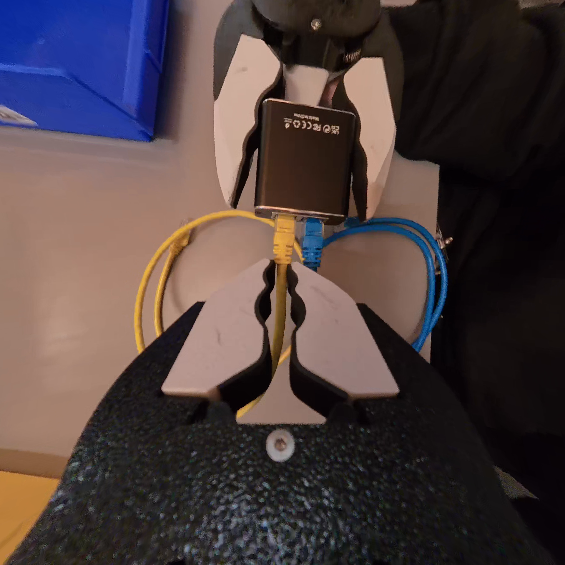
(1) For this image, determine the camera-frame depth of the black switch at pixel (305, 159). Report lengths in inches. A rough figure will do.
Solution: The depth is 5 inches.
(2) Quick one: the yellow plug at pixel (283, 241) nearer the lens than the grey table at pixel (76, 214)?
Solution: Yes
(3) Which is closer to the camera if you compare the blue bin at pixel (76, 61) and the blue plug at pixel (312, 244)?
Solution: The blue plug, it seems.
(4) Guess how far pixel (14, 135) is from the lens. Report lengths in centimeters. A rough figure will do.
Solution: About 26 centimeters from the camera.
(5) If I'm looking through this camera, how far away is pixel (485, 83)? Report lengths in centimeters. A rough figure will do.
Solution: It's roughly 19 centimeters from the lens.
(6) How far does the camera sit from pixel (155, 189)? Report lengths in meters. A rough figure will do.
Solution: The depth is 0.26 meters.
